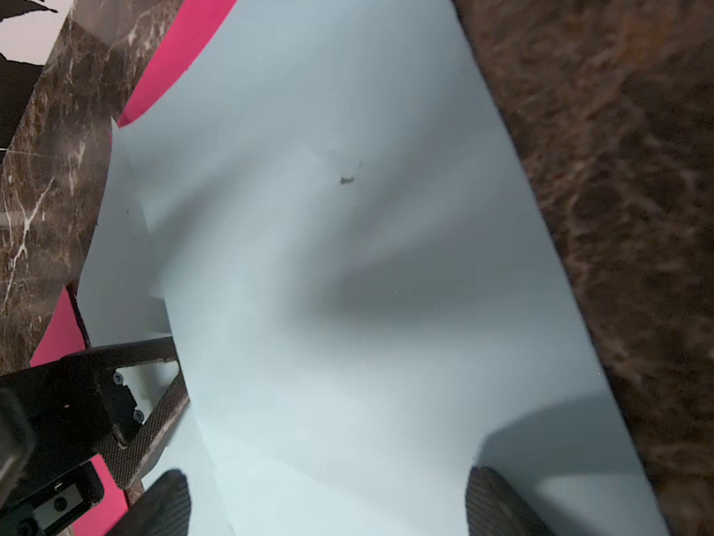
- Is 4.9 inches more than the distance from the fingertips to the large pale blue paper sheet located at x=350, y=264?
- Yes
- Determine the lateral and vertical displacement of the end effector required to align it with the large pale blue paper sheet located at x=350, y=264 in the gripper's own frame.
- 0.3 inches right and 1.4 inches up
